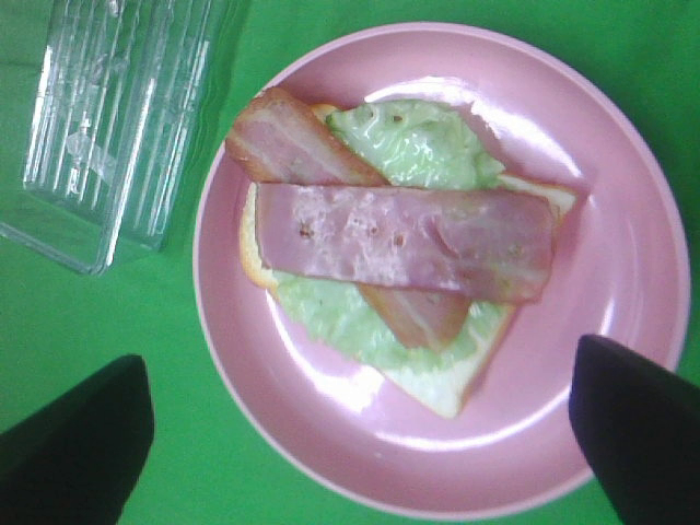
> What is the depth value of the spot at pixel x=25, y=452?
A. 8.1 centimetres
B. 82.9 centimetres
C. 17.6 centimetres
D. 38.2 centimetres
A. 8.1 centimetres
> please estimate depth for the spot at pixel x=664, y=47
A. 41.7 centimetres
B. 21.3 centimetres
B. 21.3 centimetres
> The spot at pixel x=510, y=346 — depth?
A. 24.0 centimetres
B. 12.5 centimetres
A. 24.0 centimetres
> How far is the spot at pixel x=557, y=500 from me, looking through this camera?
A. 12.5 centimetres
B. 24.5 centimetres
B. 24.5 centimetres
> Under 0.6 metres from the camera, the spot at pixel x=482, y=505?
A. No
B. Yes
B. Yes
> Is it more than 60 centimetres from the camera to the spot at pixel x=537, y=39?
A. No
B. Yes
A. No
